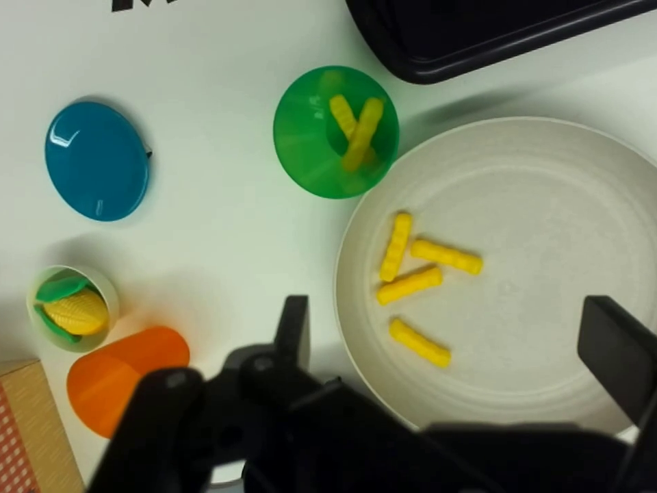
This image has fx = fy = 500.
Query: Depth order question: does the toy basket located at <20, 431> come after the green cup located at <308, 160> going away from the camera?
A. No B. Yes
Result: B
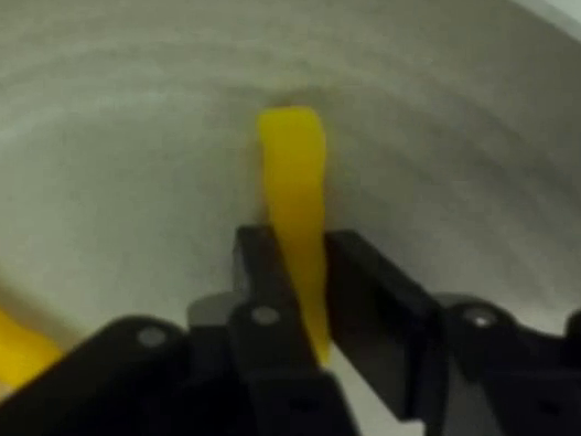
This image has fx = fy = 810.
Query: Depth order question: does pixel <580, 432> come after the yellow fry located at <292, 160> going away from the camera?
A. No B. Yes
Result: A
